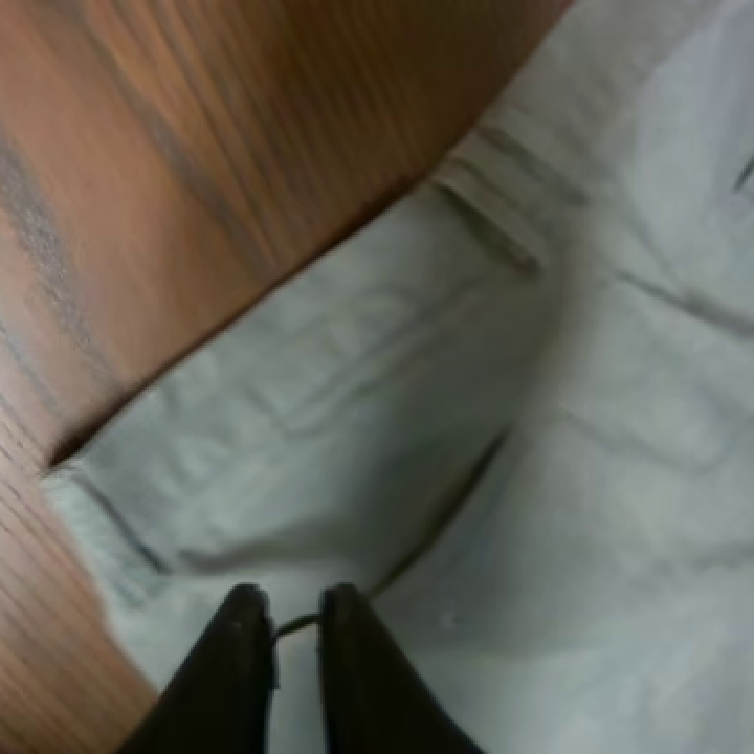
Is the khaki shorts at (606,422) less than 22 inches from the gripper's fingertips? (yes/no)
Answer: yes
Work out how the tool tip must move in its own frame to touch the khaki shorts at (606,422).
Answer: 5.3 inches right; 2.9 inches down; 7.3 inches forward
